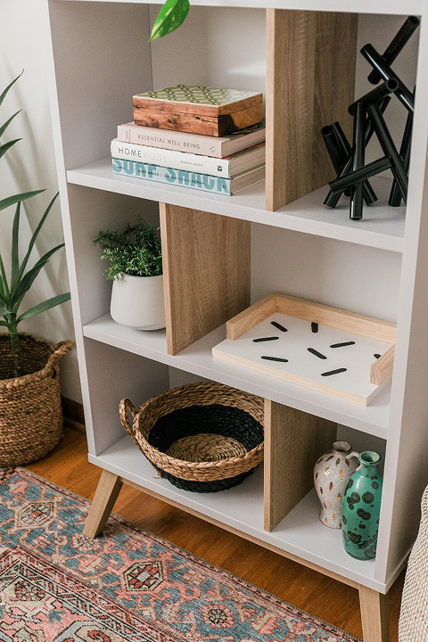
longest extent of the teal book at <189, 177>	0.3 m
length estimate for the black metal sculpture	0.4 m
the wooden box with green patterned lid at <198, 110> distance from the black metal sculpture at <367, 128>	0.3 m
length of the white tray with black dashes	0.3 m
